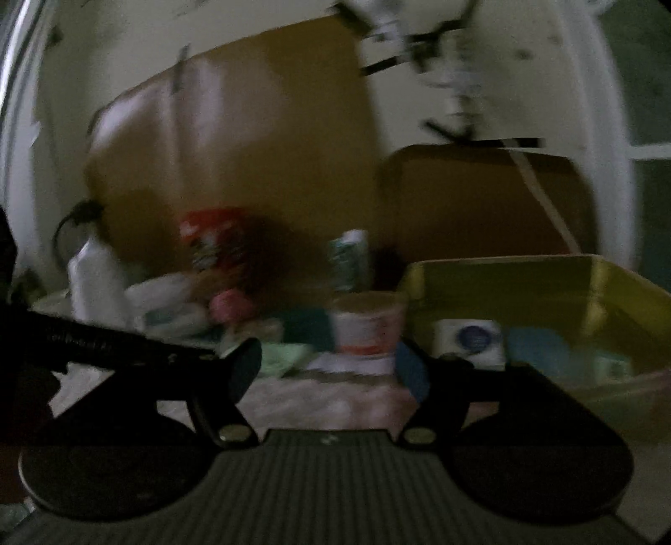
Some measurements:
Q: Which has the larger depth value, point 430,463 or the green cloth near 285,356?
A: green cloth near 285,356
Q: does the pink cloth near 331,402 sit closer to the lens than point 392,297 does
Return a boolean.
A: True
Q: Looking at this photo, what's the depth of the red-topped can near 214,239, in m? Just the number.
A: 0.455
Q: How far off is the white tub near 369,327 from whoever took this picture, in m? Just the number.
A: 0.301
Q: For point 503,298 and the striped can near 347,260, whose distance to the camera is larger?
A: striped can near 347,260
Q: For the yellow bin near 545,285 and the white box near 469,340, which is farther from the camera?
A: yellow bin
Q: I'm trying to tell which is farther from the camera, the pink ball near 230,305 or the white bottle near 97,285.
A: pink ball
Q: How far away does point 407,173 sit from the point where this was shot, in m? Just the number.
A: 0.451
